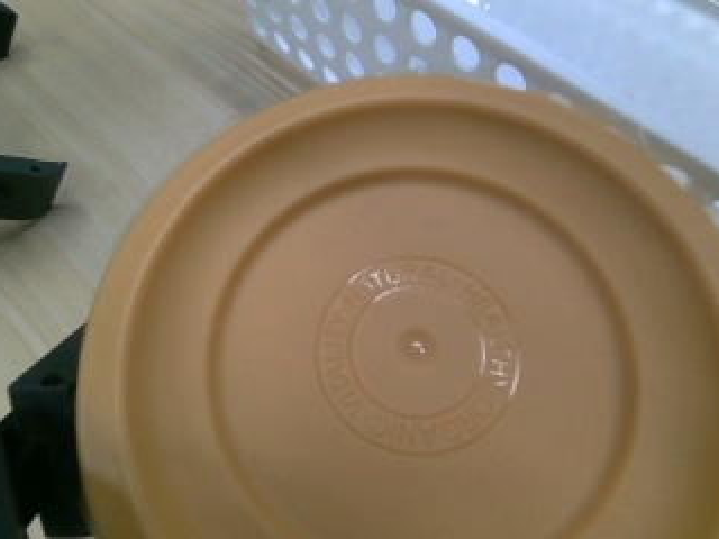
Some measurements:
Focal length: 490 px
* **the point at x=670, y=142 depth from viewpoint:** 9 centimetres.
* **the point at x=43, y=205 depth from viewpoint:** 17 centimetres.
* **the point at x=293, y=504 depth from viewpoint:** 7 centimetres.
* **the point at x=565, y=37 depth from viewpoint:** 22 centimetres.
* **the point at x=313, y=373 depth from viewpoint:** 7 centimetres.
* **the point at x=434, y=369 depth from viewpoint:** 7 centimetres.
